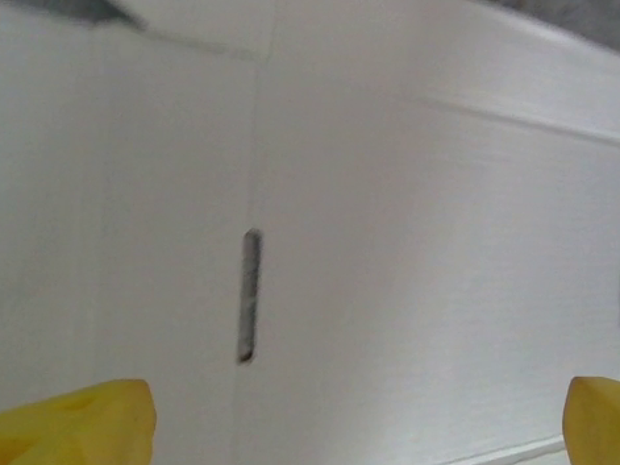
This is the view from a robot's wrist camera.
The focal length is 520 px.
Operator: closer one? the point at (310, 249) / the point at (541, 204)
Robot: The point at (310, 249)
Operator: closer one? the point at (486, 146) / the point at (137, 84)
Robot: The point at (137, 84)
Operator: closer one? the point at (575, 167) / the point at (367, 340)
Robot: The point at (367, 340)
Operator: Estimate the distance that separates the point at (137, 84) and the point at (541, 204).
Robot: About 16.7 cm
Operator: The point at (491, 355) from the point at (310, 249), distance?
Robot: About 9.4 cm
Operator: Could you estimate how far the point at (491, 355) is from the camera?
Robot: About 20.6 cm
